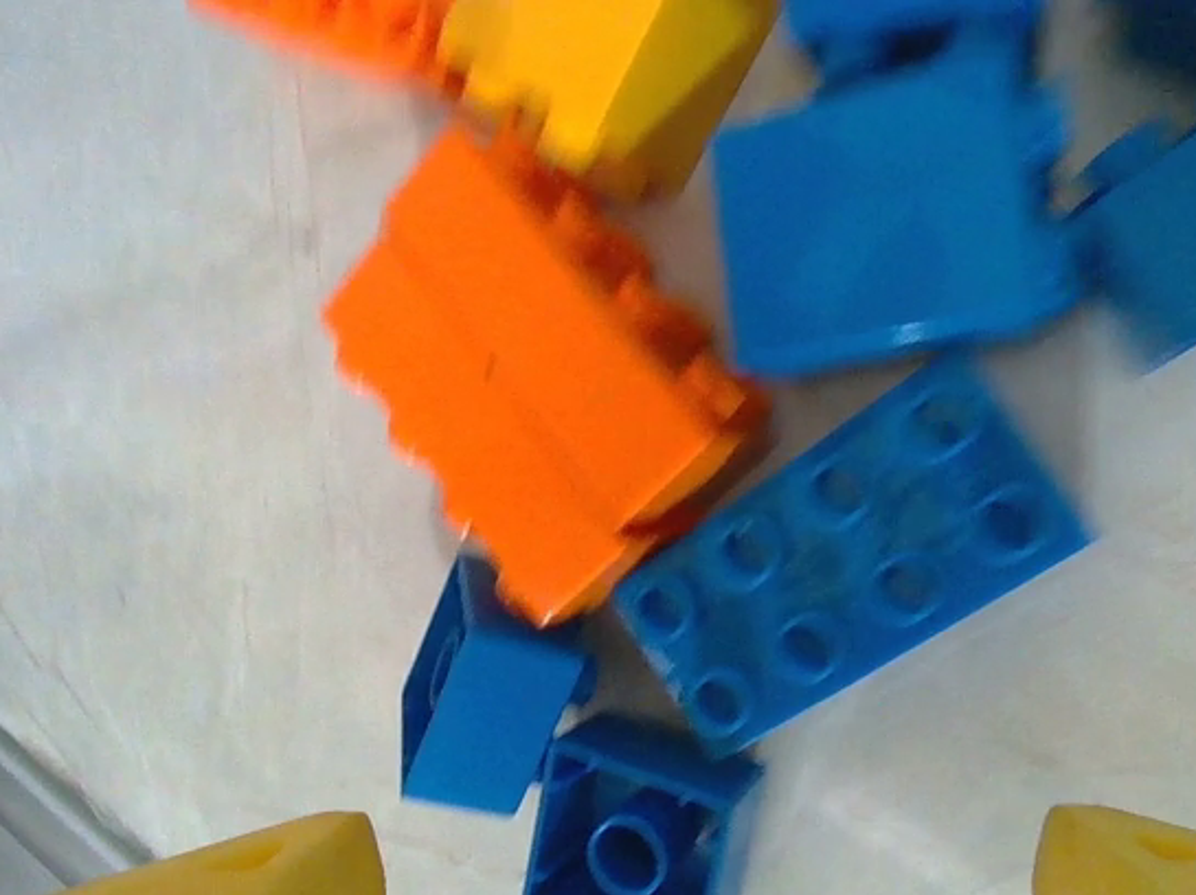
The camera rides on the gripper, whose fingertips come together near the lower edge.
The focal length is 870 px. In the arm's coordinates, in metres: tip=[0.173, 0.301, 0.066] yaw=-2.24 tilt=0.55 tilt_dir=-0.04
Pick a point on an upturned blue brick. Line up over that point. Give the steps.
Upturned blue brick: at (644, 845)
Spot straight below the gripper: (816, 729)
Gap right in the image ≈ -0.026 m
Gap up in the image ≈ -0.018 m
Image right, in the arm's axes = (cos(yaw), sin(yaw)) = (cos(-2.24), sin(-2.24)) = (-0.620, -0.784)
Image up, in the arm's axes = (-sin(yaw), cos(yaw)) = (0.784, -0.620)
Move = gap right × image right + gap up × image up = -0.026 × (-0.620, -0.784) + (-0.018) × (0.784, -0.620) = (0.002, 0.032) m
New position = tip + move = (0.173, 0.301) + (0.002, 0.032) = (0.175, 0.333) m
Distance to move = √(0.002² + 0.032²) = 0.032 m
Lined up before the move (within 0.02 m)? 0.032 ≥ 0.02, so no
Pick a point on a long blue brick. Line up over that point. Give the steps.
Long blue brick: at (856, 560)
Spot straight below the gripper: (816, 729)
Gap right in the image ≈ 0.010 m
Gap up in the image ≈ 0.029 m
Image right, in the arm's axes = (cos(yaw), sin(yaw)) = (cos(-2.24), sin(-2.24)) = (-0.620, -0.784)
Image up, in the arm's axes = (-sin(yaw), cos(yaw)) = (0.784, -0.620)
Move = gap right × image right + gap up × image up = 0.010 × (-0.620, -0.784) + 0.029 × (0.784, -0.620) = (0.017, -0.026) m
New position = tip + move = (0.173, 0.301) + (0.017, -0.026) = (0.190, 0.275) m
Distance to move = √(0.017² + (-0.026)²) = 0.031 m
Lined up before the move (within 0.02 m)? 0.031 ≥ 0.02, so no
